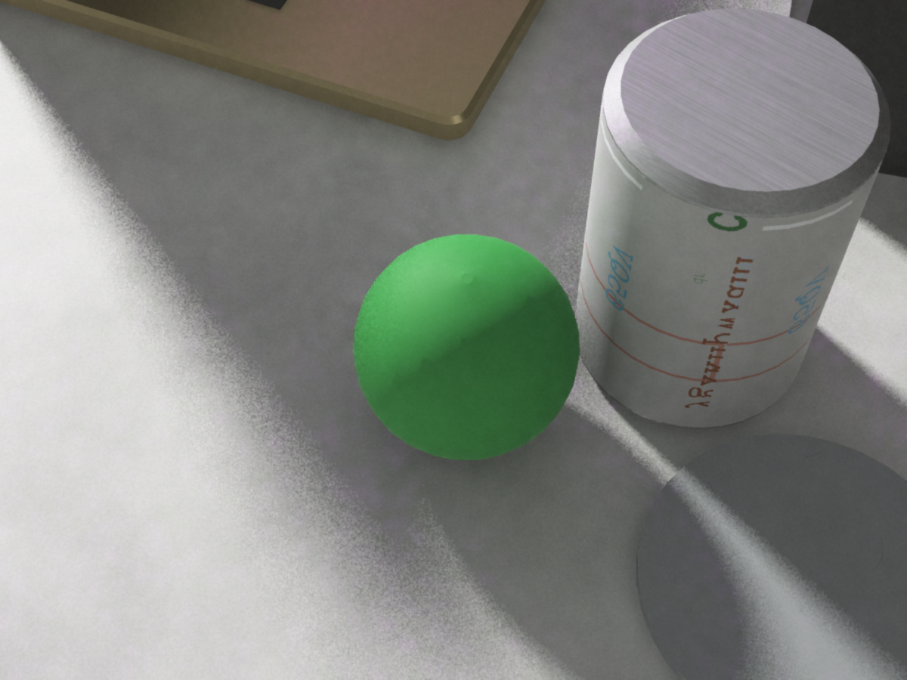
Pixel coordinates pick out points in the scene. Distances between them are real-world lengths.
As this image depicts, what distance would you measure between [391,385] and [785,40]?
0.463 ft

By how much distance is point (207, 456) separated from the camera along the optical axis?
15.42 inches

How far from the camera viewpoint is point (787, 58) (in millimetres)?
333

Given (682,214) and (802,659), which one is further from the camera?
(802,659)

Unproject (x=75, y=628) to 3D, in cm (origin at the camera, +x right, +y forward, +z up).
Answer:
(-10.8, 36.0, -8.2)

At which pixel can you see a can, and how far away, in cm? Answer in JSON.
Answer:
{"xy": [722, 211], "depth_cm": 30.9}

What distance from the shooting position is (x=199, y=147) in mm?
466

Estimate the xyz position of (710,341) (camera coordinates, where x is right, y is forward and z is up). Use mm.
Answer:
(72, 353, 0)

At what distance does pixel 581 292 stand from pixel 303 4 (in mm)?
183

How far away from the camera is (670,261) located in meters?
0.33

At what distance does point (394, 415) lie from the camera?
14.01 inches

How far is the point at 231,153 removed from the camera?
464 millimetres

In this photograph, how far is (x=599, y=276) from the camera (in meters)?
0.36

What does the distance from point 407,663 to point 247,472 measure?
79 mm

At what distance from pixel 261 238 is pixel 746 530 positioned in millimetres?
191

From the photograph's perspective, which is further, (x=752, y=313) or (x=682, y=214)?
(x=752, y=313)

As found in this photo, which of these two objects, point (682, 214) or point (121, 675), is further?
point (121, 675)

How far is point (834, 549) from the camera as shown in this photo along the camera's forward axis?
1.208 feet
